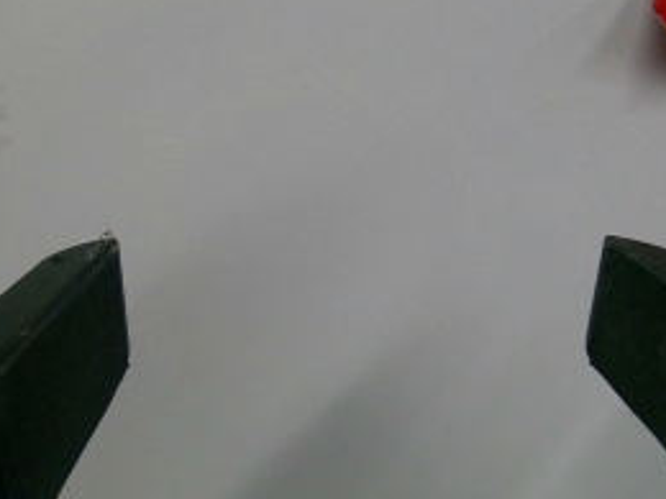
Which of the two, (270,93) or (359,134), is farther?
(270,93)

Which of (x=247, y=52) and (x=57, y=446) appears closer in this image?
(x=57, y=446)

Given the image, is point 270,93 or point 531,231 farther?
point 270,93

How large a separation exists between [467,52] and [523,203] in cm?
8.6

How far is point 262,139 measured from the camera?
0.223 metres

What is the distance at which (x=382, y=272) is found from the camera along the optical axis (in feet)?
0.592

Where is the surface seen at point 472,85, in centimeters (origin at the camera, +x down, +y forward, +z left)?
(-6.7, 22.8, -5.6)

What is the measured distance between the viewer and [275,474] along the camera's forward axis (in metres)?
0.148

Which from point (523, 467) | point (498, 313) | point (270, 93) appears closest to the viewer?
point (523, 467)

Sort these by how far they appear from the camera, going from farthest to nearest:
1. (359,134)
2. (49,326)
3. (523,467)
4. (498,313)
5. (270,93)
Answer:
(270,93) > (359,134) > (498,313) > (523,467) > (49,326)

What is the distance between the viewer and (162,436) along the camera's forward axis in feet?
0.513

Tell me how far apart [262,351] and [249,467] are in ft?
0.110

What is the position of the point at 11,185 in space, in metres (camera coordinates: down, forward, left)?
(-0.027, 0.222, 0.134)

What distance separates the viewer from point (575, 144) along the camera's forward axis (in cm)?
20.4

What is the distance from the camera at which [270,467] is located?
14.9 cm

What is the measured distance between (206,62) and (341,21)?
6.8 cm

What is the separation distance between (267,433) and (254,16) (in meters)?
0.209

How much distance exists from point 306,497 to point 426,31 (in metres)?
0.201

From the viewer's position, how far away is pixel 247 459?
151 millimetres

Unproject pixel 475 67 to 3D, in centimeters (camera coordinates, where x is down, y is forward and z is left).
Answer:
(-7.6, 23.4, -5.9)

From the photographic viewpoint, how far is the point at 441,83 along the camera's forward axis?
23.1 centimetres

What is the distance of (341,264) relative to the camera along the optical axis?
0.603 feet

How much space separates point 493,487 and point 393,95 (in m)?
0.151
